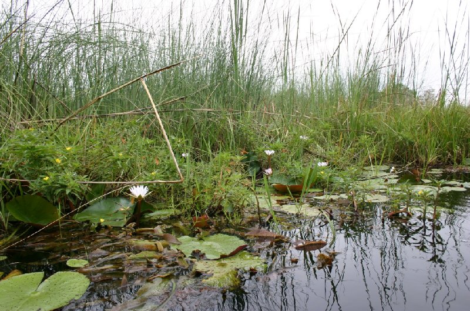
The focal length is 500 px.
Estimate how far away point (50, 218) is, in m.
2.188
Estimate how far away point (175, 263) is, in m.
1.861
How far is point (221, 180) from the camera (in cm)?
251.1
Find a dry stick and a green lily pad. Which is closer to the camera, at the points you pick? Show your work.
Dry stick: at (116, 89), depth ~ 216.1 cm
Green lily pad: at (228, 268), depth ~ 181.0 cm
Compare the depths: 181.0 < 216.1
Closer: green lily pad
